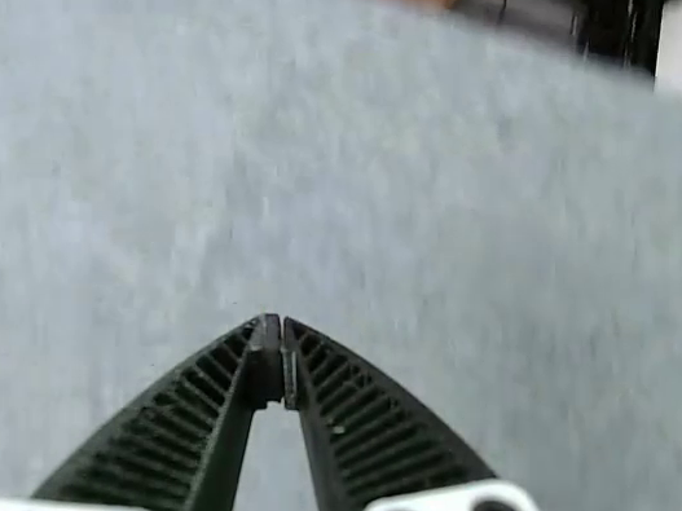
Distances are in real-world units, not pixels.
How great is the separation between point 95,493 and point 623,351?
339 mm

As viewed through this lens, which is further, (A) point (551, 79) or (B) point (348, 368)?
(A) point (551, 79)

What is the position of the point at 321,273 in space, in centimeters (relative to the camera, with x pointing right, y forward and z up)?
(-1.1, 34.7, -1.1)

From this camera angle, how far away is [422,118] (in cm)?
37.9

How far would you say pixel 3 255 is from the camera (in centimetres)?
33.0

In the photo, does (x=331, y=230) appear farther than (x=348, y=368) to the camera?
Yes

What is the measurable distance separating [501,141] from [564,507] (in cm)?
21.5

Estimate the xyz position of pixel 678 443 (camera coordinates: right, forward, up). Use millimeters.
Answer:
(188, 346, -105)

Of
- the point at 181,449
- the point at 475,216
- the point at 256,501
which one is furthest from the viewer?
the point at 475,216

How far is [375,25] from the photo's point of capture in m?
0.39

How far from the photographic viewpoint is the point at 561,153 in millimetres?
383

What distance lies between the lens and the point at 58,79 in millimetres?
361

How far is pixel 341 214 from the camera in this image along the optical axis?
35.7 centimetres

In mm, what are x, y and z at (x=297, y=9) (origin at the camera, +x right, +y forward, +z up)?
(-30, 391, 166)

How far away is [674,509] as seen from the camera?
1.107 ft

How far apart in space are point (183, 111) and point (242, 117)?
0.04 metres

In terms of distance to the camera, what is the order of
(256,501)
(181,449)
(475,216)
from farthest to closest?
1. (475,216)
2. (256,501)
3. (181,449)

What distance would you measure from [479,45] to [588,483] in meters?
0.27

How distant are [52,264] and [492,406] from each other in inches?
10.35

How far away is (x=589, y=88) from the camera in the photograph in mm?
396

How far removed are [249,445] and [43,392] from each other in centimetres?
11.5

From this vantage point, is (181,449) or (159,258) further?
(159,258)

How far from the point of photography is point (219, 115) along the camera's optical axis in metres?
0.37
